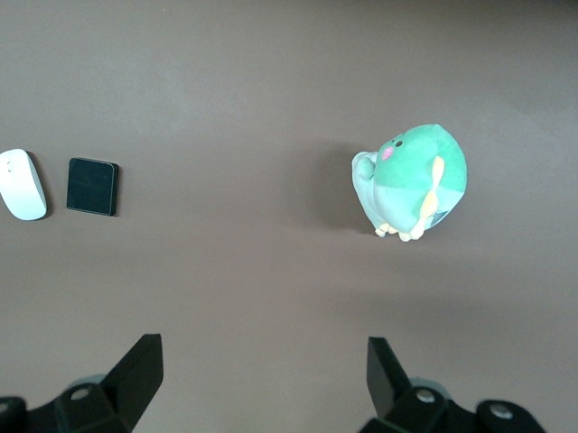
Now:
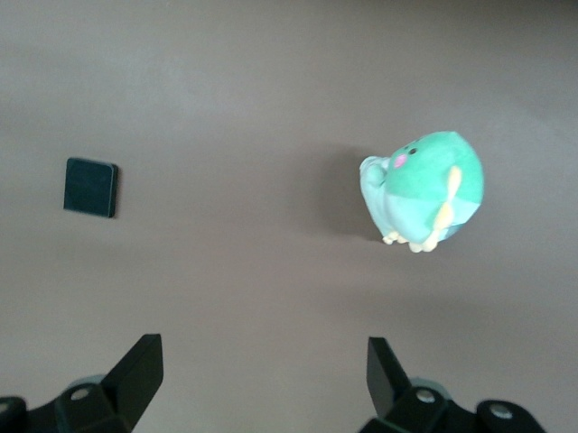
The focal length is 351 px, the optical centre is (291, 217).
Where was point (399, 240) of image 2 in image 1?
[390, 231]
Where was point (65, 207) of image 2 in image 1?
[68, 206]
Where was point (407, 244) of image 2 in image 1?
[397, 234]
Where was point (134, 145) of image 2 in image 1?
[133, 145]
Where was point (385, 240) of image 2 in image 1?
[377, 232]
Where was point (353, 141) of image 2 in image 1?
[345, 137]
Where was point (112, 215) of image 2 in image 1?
[113, 213]
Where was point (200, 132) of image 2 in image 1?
[198, 131]
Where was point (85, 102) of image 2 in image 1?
[86, 104]
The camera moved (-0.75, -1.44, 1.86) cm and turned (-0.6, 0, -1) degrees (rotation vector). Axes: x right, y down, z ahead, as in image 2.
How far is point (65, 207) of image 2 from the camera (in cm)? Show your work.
Same point in image 1: (68, 206)
Lens distortion: small
Without the rotation = (68, 206) rotated by (0.6, 0, 1) degrees = (68, 198)
Disparity in y = 198 - 207 = -9 px, too small to triangulate
Estimated depth ≈ 53.3 cm
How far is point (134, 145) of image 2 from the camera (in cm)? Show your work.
Same point in image 1: (133, 145)
Lens distortion: small
Without the rotation = (133, 145) rotated by (0.6, 0, 1) degrees = (134, 138)
Disparity in y = 138 - 145 = -7 px, too small to triangulate
Estimated depth ≈ 53.1 cm
